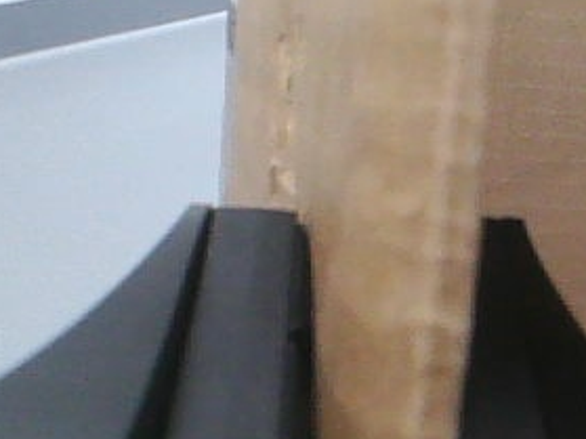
| estimated depth of the point at column 566, row 108 | 0.343 metres. |
| the point at column 320, row 190 depth from viewpoint | 0.103 metres. |
| the point at column 538, row 78 distance from viewpoint | 0.339 metres. |
| estimated depth of the point at column 404, row 246 | 0.078 metres. |
| the point at column 528, row 400 distance to camera | 0.082 metres. |
| z offset the point at column 192, row 267 from the point at column 398, row 202 | 0.020 metres. |
| the point at column 398, row 202 → the point at column 320, row 190 length | 0.024 metres. |
| direct distance the point at column 192, row 267–the point at column 528, row 400 | 0.034 metres. |
